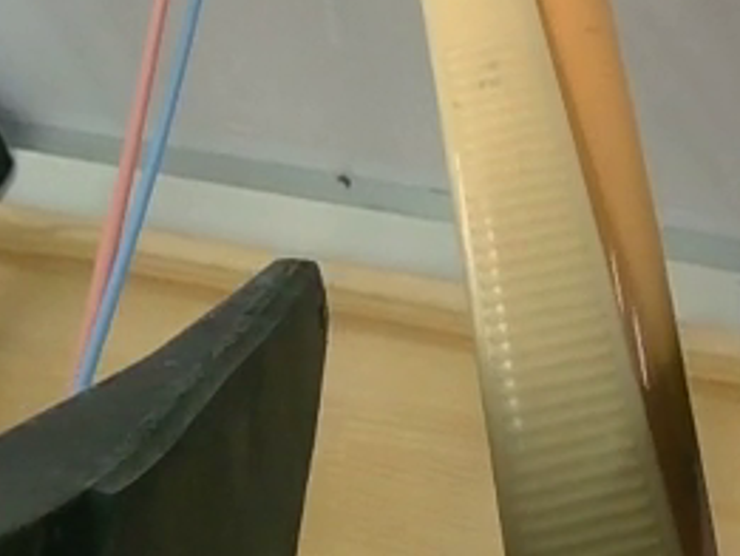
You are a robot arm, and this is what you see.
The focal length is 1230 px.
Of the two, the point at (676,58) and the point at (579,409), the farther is the point at (676,58).
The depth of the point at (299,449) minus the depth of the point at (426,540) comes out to -48.2 centimetres.
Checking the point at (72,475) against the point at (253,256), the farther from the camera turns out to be the point at (253,256).
